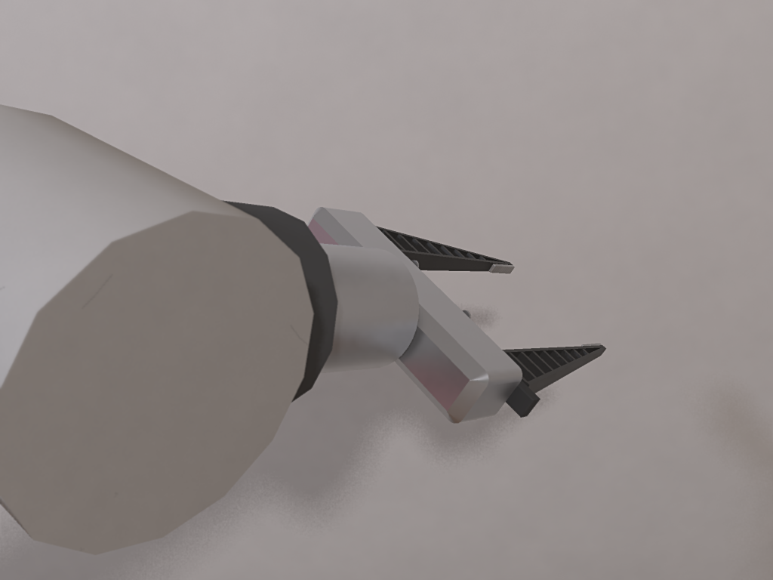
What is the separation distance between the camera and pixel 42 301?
162 millimetres

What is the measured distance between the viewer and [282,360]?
22.3 centimetres

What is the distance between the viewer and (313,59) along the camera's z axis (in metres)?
0.540

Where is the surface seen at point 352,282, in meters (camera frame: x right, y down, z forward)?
(-0.012, -0.003, 0.282)

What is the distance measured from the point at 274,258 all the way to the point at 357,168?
0.385 metres

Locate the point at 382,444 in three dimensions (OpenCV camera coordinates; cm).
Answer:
(-0.4, 13.4, 72.0)

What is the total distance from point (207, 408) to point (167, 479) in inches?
0.79

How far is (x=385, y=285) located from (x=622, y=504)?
1.876 ft

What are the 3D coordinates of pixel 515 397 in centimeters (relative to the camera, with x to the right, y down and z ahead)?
(5.1, 4.2, 32.6)

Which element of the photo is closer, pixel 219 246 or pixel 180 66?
pixel 219 246

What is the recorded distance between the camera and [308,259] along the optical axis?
9.97 inches

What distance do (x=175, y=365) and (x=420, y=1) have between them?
393 mm

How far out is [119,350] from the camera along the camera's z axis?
180 millimetres

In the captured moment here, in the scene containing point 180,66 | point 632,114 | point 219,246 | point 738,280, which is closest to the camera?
point 219,246

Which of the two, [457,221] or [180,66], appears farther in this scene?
[457,221]

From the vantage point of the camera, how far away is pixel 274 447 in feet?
2.340

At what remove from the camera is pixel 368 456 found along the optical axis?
726mm

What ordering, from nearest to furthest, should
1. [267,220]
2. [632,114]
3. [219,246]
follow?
[219,246], [267,220], [632,114]

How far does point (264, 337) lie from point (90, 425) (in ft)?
0.163

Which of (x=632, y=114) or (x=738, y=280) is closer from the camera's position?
(x=632, y=114)

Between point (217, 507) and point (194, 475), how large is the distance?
1.841ft

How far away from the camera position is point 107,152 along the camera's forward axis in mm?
218

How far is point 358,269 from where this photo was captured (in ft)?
0.948
